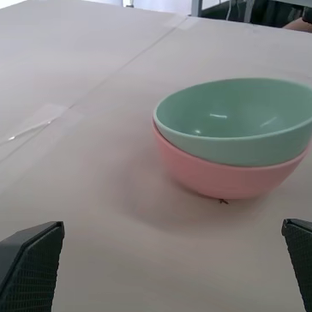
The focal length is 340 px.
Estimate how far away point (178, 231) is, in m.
0.26
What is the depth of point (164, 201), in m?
0.29
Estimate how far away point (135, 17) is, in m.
0.76
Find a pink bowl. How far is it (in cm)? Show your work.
Pixel: (229, 177)
Opposite edges: (160, 155), (288, 174)
Span in the image = √((288 - 160)² + (174 - 155)²) = 129 px
Actual span ≈ 10.0 cm
Distance from the camera = focal length × actual span / span in the image = 340 × 10.0 / 129 = 26.4 cm
